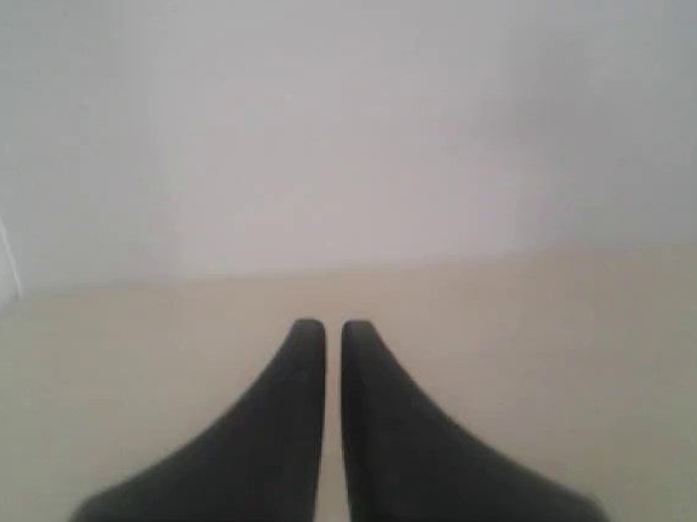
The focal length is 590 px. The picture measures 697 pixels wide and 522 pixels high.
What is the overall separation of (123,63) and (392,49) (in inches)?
9.16

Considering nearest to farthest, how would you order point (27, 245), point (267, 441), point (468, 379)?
point (267, 441), point (468, 379), point (27, 245)

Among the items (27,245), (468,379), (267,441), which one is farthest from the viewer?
(27,245)

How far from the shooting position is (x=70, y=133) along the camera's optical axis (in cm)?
53.1

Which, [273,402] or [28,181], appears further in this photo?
[28,181]

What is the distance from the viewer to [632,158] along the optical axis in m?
0.56

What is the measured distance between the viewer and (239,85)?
0.52 m

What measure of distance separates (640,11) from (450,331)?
0.31 metres

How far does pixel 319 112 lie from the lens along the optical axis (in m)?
0.53

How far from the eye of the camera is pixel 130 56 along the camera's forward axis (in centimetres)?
50.5

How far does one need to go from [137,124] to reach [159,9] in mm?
102

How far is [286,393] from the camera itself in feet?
0.29

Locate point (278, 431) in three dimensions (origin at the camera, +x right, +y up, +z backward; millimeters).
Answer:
(-9, -22, -77)

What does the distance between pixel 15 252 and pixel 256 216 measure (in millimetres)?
237

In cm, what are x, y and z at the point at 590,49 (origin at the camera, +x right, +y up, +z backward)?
(20.8, 18.2, -50.9)

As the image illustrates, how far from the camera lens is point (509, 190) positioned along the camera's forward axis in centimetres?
57.1

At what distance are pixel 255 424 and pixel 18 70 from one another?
53.3 cm

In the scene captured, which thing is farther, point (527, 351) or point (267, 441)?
point (527, 351)

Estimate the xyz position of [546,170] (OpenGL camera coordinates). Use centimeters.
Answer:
(18.6, 8.6, -56.2)

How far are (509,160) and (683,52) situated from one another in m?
0.17

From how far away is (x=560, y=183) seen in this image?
1.868 ft

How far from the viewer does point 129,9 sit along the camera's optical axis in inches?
19.20

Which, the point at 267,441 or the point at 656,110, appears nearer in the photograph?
the point at 267,441
